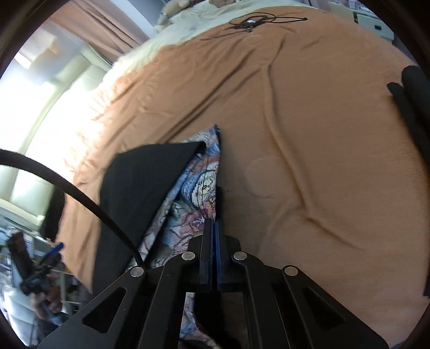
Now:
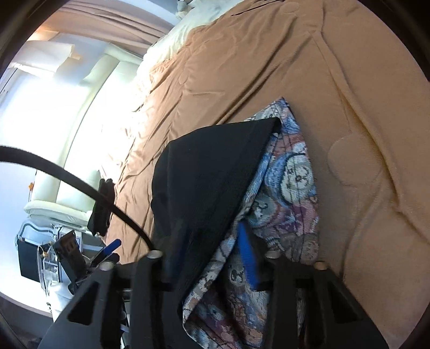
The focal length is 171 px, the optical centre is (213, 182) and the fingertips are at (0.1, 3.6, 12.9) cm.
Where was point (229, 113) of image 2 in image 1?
[172, 133]
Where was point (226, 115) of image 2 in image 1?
[169, 135]
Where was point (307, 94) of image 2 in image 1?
[241, 121]
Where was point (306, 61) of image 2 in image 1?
[247, 91]
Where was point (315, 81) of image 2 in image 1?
[250, 109]
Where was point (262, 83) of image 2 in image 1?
[204, 109]
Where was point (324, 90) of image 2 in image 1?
[254, 118]
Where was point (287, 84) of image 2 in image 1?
[225, 112]
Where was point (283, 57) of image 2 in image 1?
[228, 86]
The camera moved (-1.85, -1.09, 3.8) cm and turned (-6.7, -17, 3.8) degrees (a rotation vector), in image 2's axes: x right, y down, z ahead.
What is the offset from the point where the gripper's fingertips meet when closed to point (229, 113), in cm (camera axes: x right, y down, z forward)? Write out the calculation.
In image 1: (172, 133)
Lens distortion: too large to triangulate
Estimated depth ~ 25.2 cm
Right of the camera ~ 2.5 cm
Down from the camera ~ -11.0 cm
Offset = (right, down, depth) - fingertips = (2.5, -11.0, 25.2) - (0.1, 3.6, 12.9) = (2.4, -14.6, 12.3) cm
Would the fingertips close on that exact spot? no
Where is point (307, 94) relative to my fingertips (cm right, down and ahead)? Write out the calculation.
In image 1: (241, 121)
Lens distortion: too large to triangulate
Estimated depth ~ 16.2 cm
Right of the camera ~ 11.4 cm
Down from the camera ~ -10.6 cm
Offset = (right, down, depth) - fingertips = (11.4, -10.6, 16.2) - (0.1, 3.6, 12.9) = (11.3, -14.2, 3.3) cm
Would the fingertips close on that exact spot? no
